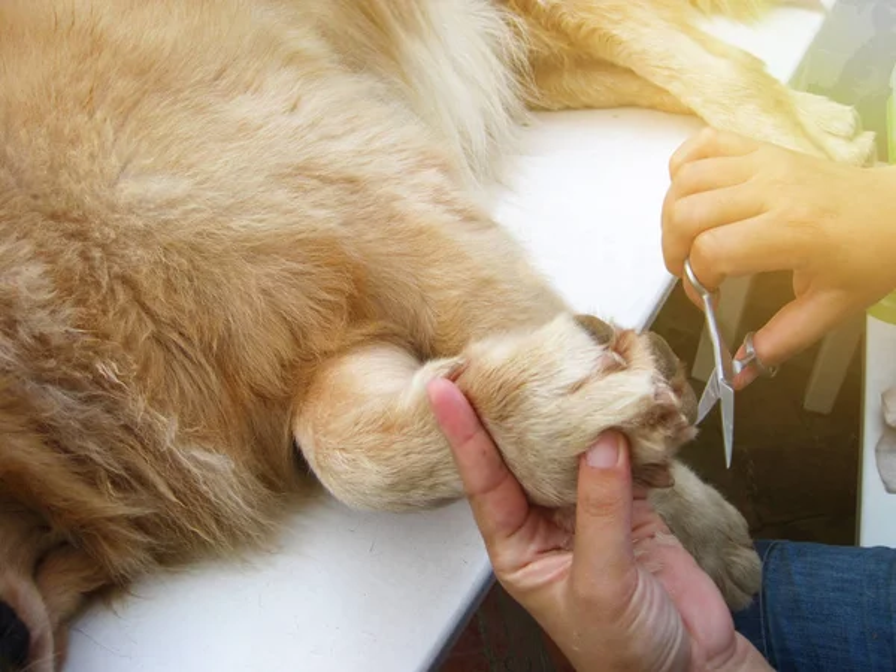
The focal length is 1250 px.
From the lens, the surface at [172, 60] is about 602 mm away.
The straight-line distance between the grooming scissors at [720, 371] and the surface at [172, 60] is 300 mm.
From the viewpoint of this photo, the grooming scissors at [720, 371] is 591 mm away.
